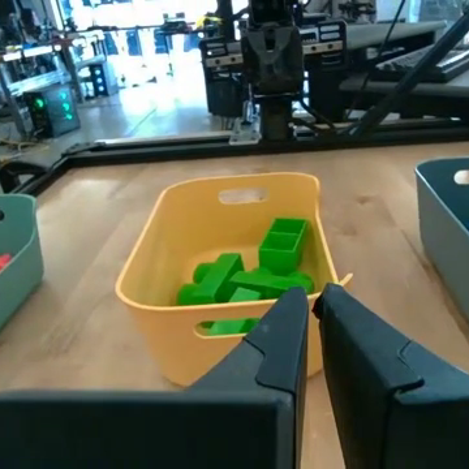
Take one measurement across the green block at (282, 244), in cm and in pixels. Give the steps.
Real size ≈ 3.7 cm
Opposite edges: (262, 241), (303, 249)
Size in pixels = √((303 - 262)² + (249 - 241)²) = 42 px
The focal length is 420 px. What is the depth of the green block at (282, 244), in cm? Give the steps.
Distance from the camera = focal length · real size / size in pixels = 420 · 3.7 / 42 = 37.0 cm
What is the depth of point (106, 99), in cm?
537.4
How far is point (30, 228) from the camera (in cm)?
40.0
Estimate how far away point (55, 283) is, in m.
0.409
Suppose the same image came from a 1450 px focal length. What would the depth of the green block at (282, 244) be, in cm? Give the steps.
Distance from the camera = focal length · real size / size in pixels = 1450 · 3.7 / 42 = 127.7 cm
